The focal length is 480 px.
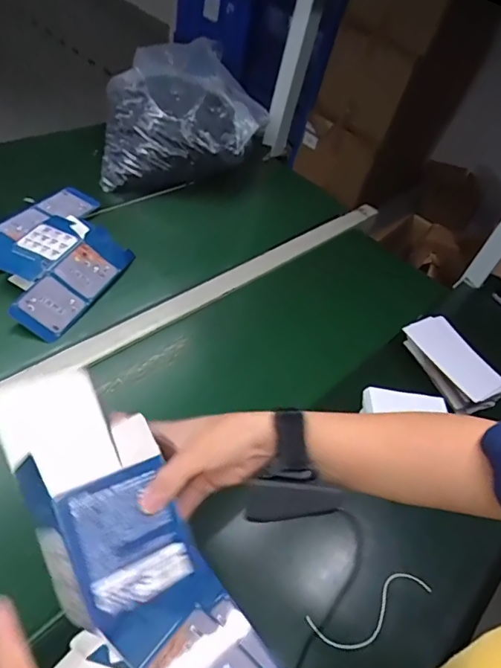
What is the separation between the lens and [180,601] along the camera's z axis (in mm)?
467

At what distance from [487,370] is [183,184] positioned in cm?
65.9

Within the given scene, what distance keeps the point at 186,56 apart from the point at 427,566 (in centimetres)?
101.7

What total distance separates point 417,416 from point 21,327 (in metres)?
0.541

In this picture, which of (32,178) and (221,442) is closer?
(221,442)

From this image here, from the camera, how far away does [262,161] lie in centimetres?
111.7

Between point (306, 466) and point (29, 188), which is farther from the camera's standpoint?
point (29, 188)

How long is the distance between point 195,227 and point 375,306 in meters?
0.436

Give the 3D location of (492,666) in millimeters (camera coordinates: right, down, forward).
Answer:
(110, 150, 218)

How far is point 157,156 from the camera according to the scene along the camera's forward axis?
90.1cm

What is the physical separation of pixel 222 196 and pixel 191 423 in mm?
729

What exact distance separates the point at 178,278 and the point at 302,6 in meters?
0.606

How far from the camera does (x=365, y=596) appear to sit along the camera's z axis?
57.6cm

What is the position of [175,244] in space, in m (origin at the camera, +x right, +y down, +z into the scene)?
(-0.170, -0.202, 1.083)

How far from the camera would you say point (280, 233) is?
1.127 m

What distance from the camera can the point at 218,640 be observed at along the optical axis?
599mm

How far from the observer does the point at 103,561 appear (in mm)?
325

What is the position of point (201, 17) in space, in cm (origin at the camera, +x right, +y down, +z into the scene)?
(-20.8, -135.2, 205.7)

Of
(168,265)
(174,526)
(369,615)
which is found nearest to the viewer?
(174,526)

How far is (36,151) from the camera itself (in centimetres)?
87.8

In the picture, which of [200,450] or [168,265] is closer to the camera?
[200,450]

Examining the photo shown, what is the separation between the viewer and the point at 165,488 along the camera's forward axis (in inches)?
13.83

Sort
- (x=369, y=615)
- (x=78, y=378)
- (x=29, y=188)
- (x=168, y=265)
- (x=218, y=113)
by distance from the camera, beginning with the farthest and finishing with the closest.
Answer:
(x=168, y=265)
(x=218, y=113)
(x=29, y=188)
(x=369, y=615)
(x=78, y=378)
